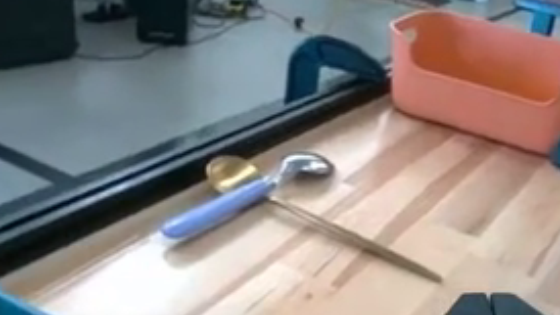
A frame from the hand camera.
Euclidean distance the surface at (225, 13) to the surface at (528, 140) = 13ft.
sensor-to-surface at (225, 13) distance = 14ft.
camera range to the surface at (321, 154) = 2ft.
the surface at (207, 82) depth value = 11ft.
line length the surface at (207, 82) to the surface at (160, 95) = 1ft.
